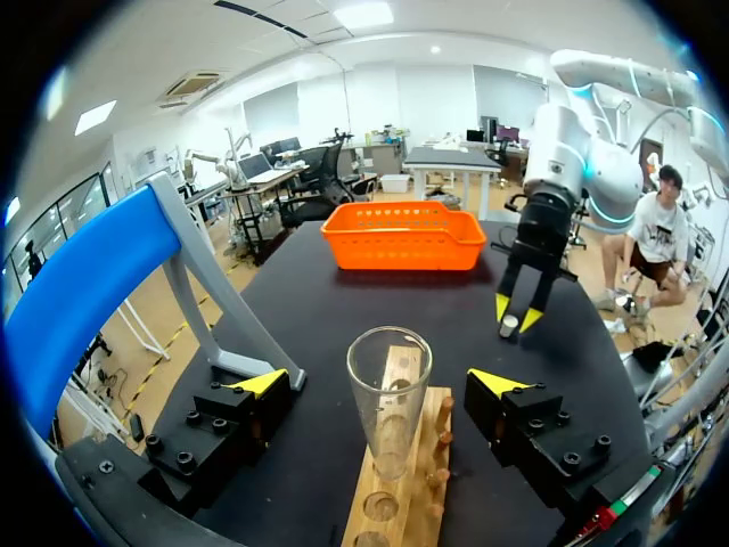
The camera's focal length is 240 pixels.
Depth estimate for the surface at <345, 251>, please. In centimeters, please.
43.5
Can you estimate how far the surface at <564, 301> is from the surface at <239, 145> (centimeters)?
356.1
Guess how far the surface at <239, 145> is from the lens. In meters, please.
2.448
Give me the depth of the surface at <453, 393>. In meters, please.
0.247
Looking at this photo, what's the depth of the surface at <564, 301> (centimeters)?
33.6
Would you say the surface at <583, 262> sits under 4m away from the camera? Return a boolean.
true
